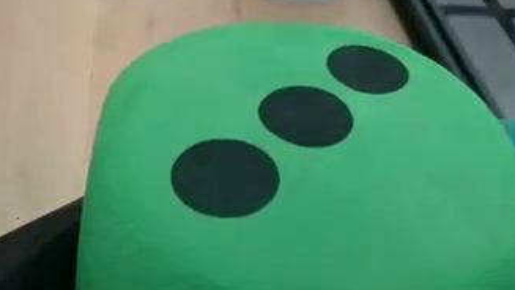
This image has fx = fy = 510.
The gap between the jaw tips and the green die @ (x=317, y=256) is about 4.0 cm.
